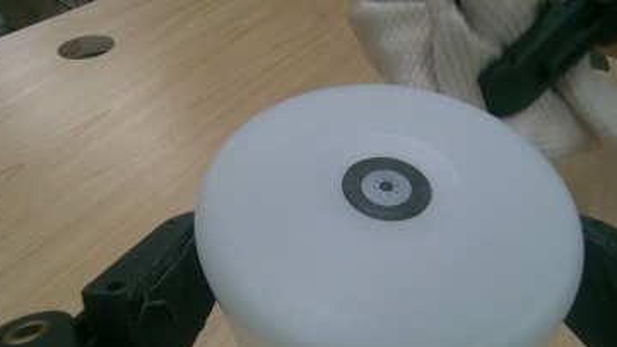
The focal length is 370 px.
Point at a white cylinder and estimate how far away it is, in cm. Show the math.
Location: (390, 238)
Edges: (199, 247), (581, 247)
Size in pixels = 581 - 199 = 382 px
Physical size ≈ 6.6 cm
Depth = focal length * physical size / size in pixels = 370 * 6.6 / 382 = 6.4 cm
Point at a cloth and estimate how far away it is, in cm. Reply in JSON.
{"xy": [431, 40], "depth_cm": 12.9}
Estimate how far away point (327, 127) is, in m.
0.08
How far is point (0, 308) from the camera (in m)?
0.18
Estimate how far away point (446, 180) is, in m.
0.07
